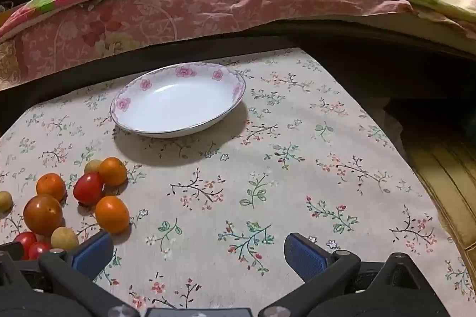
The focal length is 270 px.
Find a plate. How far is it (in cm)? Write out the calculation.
Position in the image: (179, 99)
Opposite edges: (111, 117), (245, 83)
Size in pixels = sqrt((245 - 111)^2 + (117 - 83)^2) = 138 px
True size ≈ 17.7 cm
Depth = focal length * true size / size in pixels = 270 * 17.7 / 138 = 34.6 cm
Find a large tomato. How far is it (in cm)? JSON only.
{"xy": [88, 190], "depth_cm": 25.1}
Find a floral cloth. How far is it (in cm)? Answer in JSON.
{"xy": [214, 201], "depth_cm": 24.7}
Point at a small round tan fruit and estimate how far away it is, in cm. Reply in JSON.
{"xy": [3, 199], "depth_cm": 26.0}
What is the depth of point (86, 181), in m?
0.253
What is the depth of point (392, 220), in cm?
19.3
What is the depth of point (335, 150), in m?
0.266
